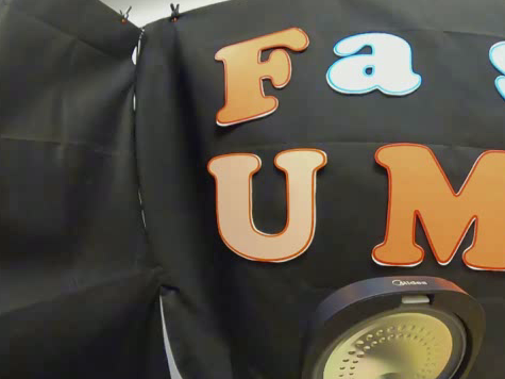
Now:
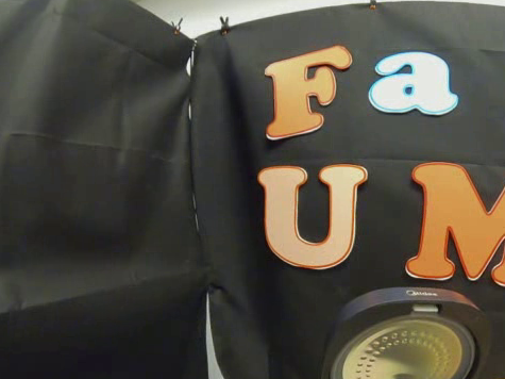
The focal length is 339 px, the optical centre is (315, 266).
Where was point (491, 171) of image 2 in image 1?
[458, 152]
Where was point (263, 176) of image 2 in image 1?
[213, 165]
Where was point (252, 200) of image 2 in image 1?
[203, 192]
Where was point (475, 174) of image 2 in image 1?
[441, 154]
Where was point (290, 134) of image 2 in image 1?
[242, 119]
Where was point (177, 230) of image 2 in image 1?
[123, 228]
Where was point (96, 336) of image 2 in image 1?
[46, 351]
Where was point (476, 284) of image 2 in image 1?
[448, 269]
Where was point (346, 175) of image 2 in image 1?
[303, 159]
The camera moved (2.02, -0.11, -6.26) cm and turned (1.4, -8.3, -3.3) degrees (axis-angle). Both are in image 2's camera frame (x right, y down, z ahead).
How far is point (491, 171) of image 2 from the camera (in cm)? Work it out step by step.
In image 1: (458, 152)
Lens distortion: too large to triangulate
Depth by eye ~ 72.4 cm
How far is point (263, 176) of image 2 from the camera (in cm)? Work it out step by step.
In image 1: (213, 165)
Lens distortion: too large to triangulate
Depth by eye ~ 97.0 cm
